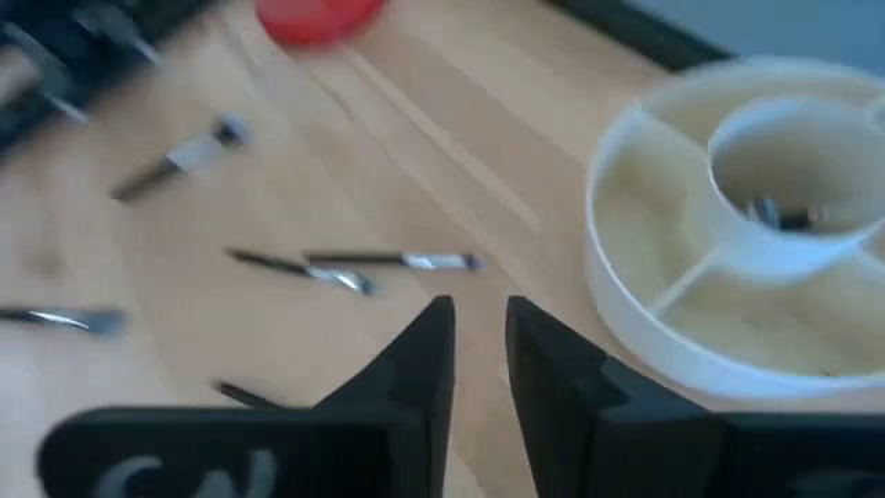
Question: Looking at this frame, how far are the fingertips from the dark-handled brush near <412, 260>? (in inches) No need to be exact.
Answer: 8

